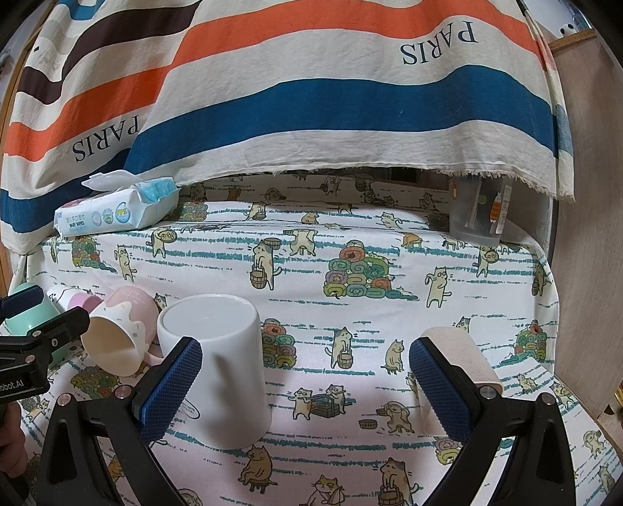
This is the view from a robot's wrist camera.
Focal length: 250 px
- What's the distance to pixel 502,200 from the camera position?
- ~22.2 cm
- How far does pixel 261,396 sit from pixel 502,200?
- ~31.6 cm
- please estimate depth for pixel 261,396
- ~16.5 cm
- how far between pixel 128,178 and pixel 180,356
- ~32.3 cm
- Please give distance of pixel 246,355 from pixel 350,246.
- ~15.2 cm
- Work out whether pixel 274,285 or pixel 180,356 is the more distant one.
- Pixel 274,285
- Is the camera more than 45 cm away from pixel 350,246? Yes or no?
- No
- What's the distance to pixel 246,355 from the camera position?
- ~14.4 cm
